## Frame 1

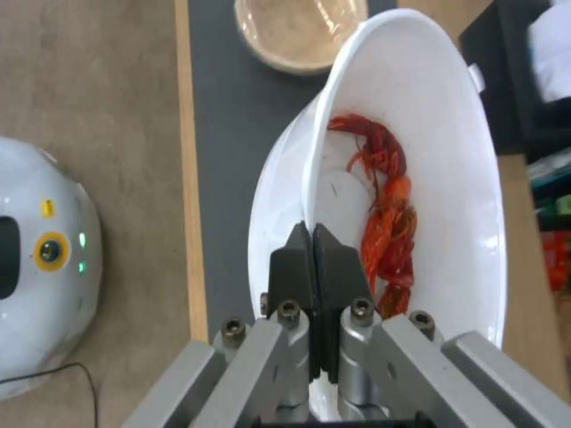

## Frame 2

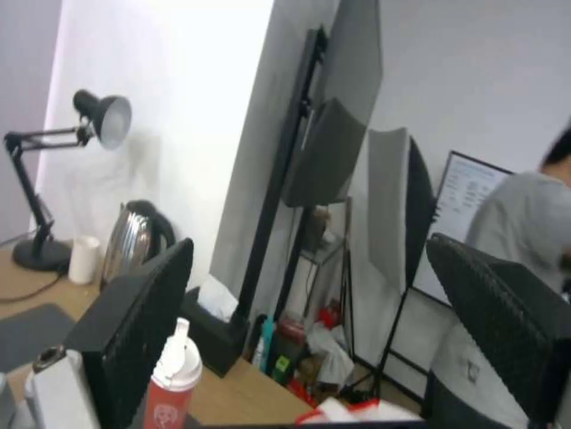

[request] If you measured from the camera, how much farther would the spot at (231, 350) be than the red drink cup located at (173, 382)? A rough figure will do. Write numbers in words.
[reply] Thirteen inches.
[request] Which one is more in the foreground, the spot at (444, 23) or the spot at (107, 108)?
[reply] The spot at (107, 108).
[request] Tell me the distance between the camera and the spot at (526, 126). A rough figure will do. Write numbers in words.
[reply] Ninety-five inches.
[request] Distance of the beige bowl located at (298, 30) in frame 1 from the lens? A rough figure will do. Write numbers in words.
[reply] Nineteen inches.
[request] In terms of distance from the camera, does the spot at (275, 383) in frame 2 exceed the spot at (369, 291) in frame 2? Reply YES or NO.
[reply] NO.
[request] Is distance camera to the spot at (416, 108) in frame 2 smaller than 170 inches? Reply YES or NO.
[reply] YES.
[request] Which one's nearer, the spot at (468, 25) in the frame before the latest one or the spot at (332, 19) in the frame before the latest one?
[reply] The spot at (332, 19) in the frame before the latest one.
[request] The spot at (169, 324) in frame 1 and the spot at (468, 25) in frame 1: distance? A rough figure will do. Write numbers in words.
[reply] Forty-five inches.
